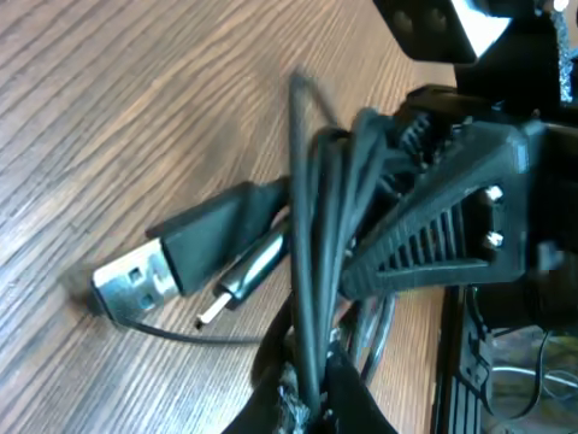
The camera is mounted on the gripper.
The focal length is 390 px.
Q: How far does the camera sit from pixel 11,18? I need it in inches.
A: 8.6 in
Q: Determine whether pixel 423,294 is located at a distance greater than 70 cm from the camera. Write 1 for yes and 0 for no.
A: 0
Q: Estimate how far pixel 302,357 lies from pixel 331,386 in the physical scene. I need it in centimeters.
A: 1.0 cm
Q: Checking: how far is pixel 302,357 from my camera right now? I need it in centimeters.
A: 7.7 cm
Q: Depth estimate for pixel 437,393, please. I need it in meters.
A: 0.378 m
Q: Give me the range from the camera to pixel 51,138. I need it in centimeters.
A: 21.5 cm
